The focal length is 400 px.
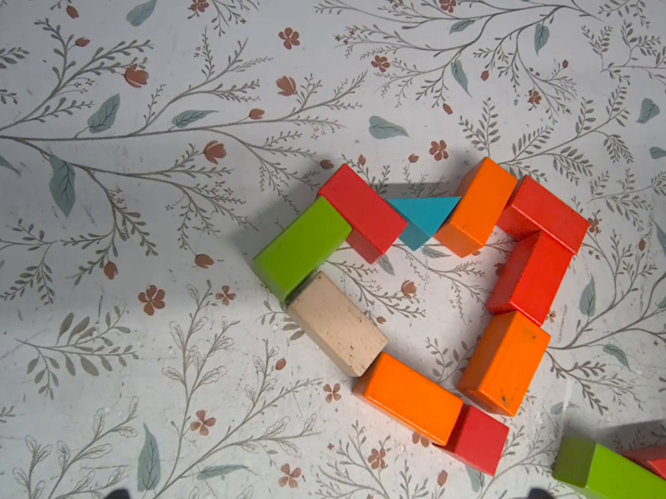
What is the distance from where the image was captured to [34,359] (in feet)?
0.740

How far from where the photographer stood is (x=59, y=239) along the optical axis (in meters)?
0.247

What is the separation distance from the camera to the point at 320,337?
237 mm

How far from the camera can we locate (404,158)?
313 mm

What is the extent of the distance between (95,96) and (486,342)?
12.31 inches

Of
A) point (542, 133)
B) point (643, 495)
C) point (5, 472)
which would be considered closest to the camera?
point (5, 472)

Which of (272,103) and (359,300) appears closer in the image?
(359,300)

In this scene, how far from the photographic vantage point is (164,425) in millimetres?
230

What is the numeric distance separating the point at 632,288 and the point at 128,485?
391mm

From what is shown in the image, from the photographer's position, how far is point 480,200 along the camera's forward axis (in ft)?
0.928

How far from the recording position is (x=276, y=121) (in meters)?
0.299

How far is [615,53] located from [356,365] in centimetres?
37.7

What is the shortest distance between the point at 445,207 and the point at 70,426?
0.873 ft

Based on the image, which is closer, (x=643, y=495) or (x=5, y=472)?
(x=5, y=472)

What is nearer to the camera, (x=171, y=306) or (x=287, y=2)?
(x=171, y=306)

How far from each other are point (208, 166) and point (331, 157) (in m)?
0.089

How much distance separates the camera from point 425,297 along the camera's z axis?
0.287m

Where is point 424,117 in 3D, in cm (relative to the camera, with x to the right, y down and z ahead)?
(7.3, -9.7, 32.7)

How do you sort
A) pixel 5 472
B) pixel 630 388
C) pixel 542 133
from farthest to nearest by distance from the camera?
1. pixel 542 133
2. pixel 630 388
3. pixel 5 472

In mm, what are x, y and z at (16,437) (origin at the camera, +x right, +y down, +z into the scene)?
(-180, 100, 213)

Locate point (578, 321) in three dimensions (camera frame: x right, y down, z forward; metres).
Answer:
(0.190, 0.053, 0.306)

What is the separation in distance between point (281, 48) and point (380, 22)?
0.088 meters

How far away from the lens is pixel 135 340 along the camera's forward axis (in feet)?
0.785
